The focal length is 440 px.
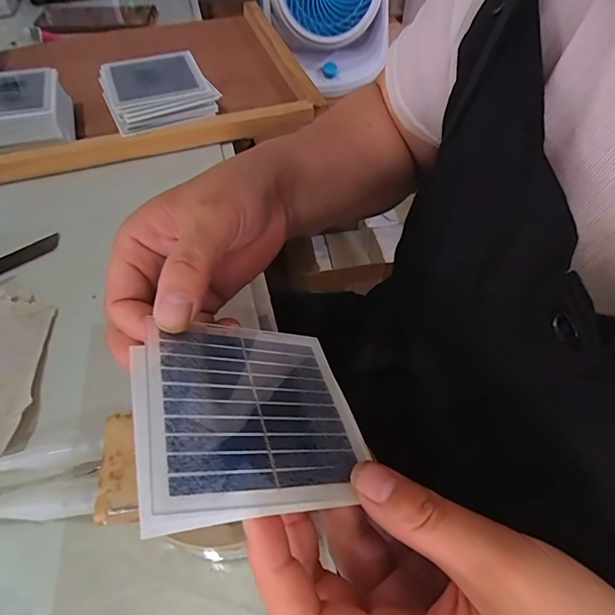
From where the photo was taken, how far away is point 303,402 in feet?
0.65

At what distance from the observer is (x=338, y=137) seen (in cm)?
32.0

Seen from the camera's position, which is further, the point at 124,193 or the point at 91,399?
the point at 124,193

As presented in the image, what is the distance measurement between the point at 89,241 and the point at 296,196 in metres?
0.28

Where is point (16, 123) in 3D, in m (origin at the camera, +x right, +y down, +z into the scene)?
(-0.268, -0.169, 0.402)

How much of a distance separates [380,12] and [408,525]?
0.88 meters

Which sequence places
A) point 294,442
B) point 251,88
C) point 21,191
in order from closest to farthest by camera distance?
point 294,442 < point 21,191 < point 251,88

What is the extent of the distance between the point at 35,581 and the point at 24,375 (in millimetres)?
124

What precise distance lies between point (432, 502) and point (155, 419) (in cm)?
10.5

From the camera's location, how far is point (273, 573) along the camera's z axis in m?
0.14

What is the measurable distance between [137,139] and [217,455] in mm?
382

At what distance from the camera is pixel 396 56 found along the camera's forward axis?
1.042 ft

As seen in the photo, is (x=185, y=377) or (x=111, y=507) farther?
(x=111, y=507)

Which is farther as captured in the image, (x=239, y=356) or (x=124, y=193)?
(x=124, y=193)

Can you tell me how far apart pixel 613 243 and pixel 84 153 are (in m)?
0.44

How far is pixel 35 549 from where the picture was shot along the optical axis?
23.0cm

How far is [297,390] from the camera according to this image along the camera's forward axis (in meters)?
0.20

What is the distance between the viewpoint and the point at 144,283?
213mm

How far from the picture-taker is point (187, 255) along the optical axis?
7.69 inches

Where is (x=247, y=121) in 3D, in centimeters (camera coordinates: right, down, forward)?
(-6.2, -19.4, 45.5)

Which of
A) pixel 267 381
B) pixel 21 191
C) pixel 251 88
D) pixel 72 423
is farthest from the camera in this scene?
pixel 251 88

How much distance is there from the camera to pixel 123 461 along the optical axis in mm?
212

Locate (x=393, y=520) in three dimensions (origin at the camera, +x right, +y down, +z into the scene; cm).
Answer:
(3.1, 7.7, 15.8)
